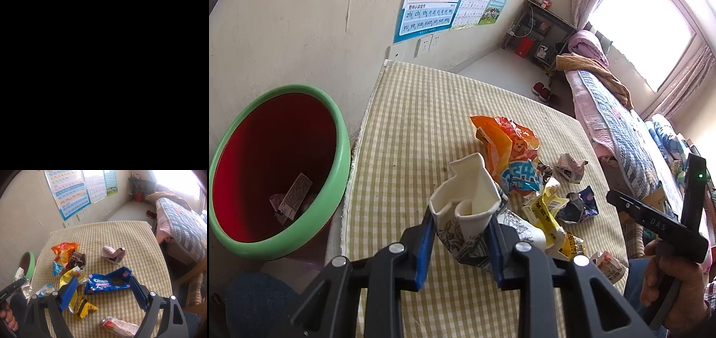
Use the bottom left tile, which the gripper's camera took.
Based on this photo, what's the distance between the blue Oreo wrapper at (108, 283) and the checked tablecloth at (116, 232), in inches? The distance is about 8.6 in.
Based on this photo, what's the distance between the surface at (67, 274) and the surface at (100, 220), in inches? The distance is about 41.2 in.
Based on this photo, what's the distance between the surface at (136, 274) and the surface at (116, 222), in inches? The distance is about 10.3 in.
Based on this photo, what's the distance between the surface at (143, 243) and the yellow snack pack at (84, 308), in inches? The distance is about 10.7 in.
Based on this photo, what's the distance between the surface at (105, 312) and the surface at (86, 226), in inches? The distance is about 14.6 in.
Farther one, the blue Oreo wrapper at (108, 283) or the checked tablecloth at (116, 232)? It's the checked tablecloth.
